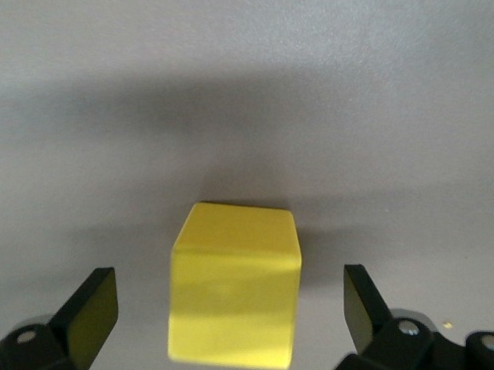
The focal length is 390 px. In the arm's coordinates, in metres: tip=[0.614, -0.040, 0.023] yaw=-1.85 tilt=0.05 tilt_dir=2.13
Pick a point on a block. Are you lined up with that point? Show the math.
Block: pixel (233, 290)
Spot straight below the gripper: (230, 272)
Offset right in the image ≈ 0.003 m
Offset up in the image ≈ 0.004 m
Image right, in the arm's axes = (cos(yaw), sin(yaw)) = (cos(-1.85), sin(-1.85)) = (-0.276, -0.961)
Image up, in the arm's axes = (-sin(yaw), cos(yaw)) = (0.961, -0.276)
Move = offset right × image right + offset up × image up = 0.003 × (-0.276, -0.961) + 0.004 × (0.961, -0.276) = (0.003, -0.004) m
Target = tip + move = (0.614, -0.040) + (0.003, -0.004) = (0.617, -0.044) m
Distance to move = √(0.003² + (-0.004)²) = 0.005 m
Lined up (within 0.02 m)? 0.005 < 0.02, so yes
